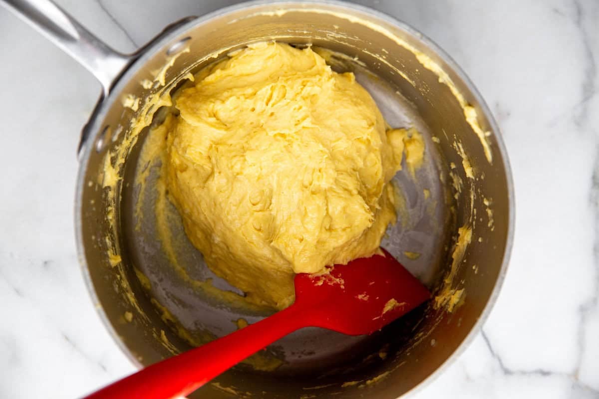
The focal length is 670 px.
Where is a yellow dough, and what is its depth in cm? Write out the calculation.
Position in the image: (281, 168)
Opposite edges: (259, 44), (291, 300)
Size in pixels = sqrt((291 - 259)^2 + (300 - 44)^2) = 258 px
Physical size ≈ 14.5 cm
Depth = focal length * physical size / size in pixels = 670 * 14.5 / 258 = 37.7 cm
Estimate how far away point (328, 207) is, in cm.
37.8
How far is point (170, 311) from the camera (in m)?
0.40
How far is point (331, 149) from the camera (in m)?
0.38
